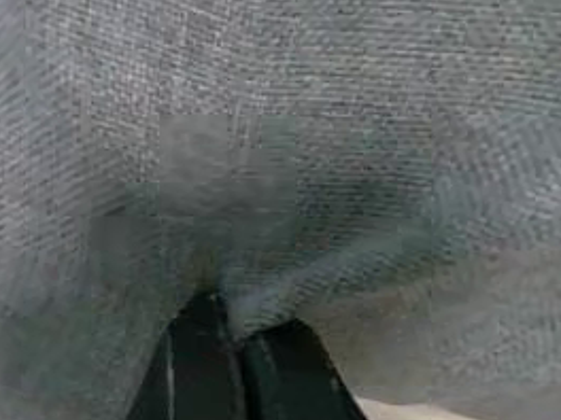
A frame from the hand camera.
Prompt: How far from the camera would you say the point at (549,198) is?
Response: 83 mm from the camera.

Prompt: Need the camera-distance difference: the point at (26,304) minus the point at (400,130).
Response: Approximately 21 mm.

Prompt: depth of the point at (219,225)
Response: 95 mm, roughly.

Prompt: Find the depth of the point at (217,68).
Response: I'd say 83 mm.

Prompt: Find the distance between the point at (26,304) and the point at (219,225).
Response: It comes to 29 mm.

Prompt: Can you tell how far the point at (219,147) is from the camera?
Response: It's roughly 88 mm from the lens.

